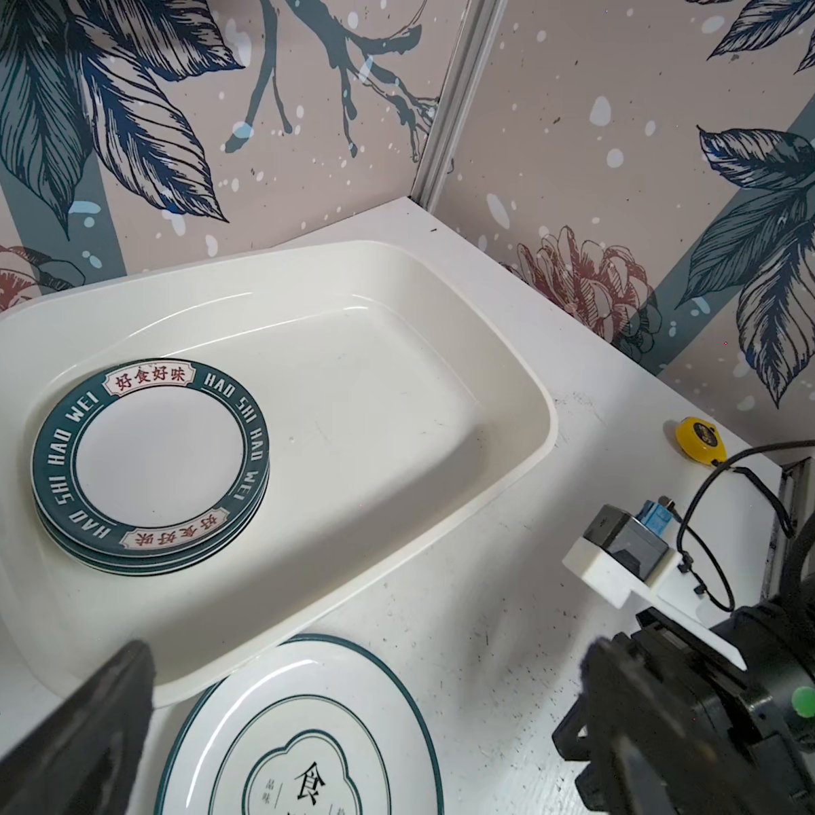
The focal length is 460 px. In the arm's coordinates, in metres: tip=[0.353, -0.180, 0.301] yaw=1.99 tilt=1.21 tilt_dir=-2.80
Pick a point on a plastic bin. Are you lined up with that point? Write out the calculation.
Plastic bin: pixel (387, 395)
Going straight down, the gripper lands at: (269, 789)
Offset right in the picture ≈ 0.089 m
Offset up in the picture ≈ 0.333 m
Picture right, in the arm's axes = (cos(yaw), sin(yaw)) = (cos(1.99), sin(1.99)) = (-0.407, 0.913)
Picture up, in the arm's axes = (-sin(yaw), cos(yaw)) = (-0.913, -0.407)
Move = offset right × picture right + offset up × picture up = 0.089 × (-0.407, 0.913) + 0.333 × (-0.913, -0.407) = (-0.340, -0.054) m
Target = tip + move = (0.353, -0.180) + (-0.340, -0.054) = (0.013, -0.234) m
Distance to move = √((-0.340)² + (-0.054)²) = 0.344 m
Lined up (within 0.02 m)? 0.344 ≥ 0.02, so no
